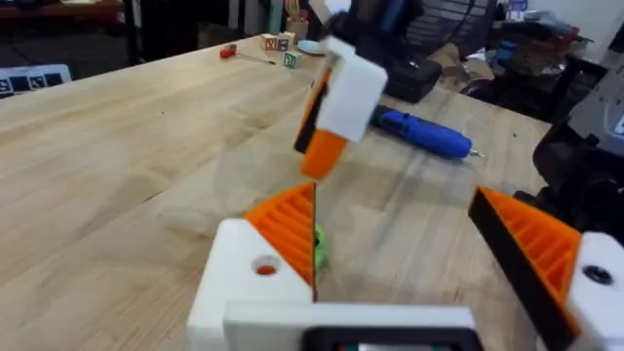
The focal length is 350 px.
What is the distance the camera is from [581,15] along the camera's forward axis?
161.4 centimetres

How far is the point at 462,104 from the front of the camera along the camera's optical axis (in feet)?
2.744

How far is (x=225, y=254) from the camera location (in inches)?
4.63

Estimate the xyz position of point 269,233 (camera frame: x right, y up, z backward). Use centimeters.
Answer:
(-1.5, -2.0, -13.3)

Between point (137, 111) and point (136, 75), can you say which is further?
point (136, 75)

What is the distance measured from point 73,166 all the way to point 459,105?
30.10 inches

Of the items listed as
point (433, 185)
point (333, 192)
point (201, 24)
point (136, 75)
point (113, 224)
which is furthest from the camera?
point (201, 24)

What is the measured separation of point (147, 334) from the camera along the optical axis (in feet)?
0.908

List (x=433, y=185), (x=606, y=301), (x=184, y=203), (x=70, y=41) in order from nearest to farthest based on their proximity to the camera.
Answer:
1. (x=606, y=301)
2. (x=184, y=203)
3. (x=433, y=185)
4. (x=70, y=41)

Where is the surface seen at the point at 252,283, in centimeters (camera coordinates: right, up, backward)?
(-1.7, -3.1, -10.6)

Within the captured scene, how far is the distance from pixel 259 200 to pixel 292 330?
34.2 centimetres

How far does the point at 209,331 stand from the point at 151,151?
42.4 centimetres

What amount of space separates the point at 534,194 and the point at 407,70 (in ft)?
1.204

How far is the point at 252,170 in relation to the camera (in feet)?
1.564

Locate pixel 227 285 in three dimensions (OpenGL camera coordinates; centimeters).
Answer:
(-2.4, -3.1, -10.5)

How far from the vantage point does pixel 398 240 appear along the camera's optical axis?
0.417 metres

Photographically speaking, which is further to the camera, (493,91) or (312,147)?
(493,91)

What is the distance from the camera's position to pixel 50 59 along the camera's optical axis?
8.189ft

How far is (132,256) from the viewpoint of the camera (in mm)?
332

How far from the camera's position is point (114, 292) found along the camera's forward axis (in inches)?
11.80

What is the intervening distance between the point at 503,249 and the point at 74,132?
1.706 ft

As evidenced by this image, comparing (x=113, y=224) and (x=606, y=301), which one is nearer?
(x=606, y=301)

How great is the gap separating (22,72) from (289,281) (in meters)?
1.542
